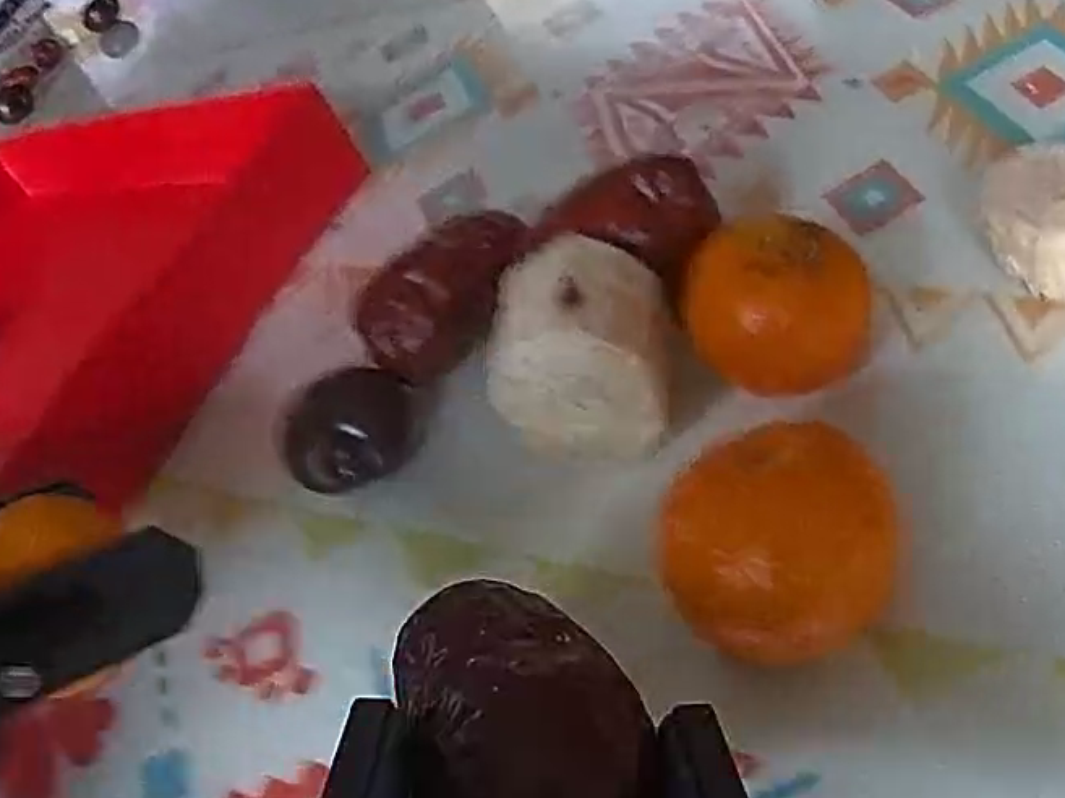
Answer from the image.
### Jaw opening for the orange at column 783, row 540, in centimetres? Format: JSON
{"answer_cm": 3.5}

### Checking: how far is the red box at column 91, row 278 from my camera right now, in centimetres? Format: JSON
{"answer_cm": 32.6}

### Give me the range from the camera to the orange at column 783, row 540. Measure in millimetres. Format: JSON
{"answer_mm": 130}

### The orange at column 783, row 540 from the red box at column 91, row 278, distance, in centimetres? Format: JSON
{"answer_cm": 28.2}

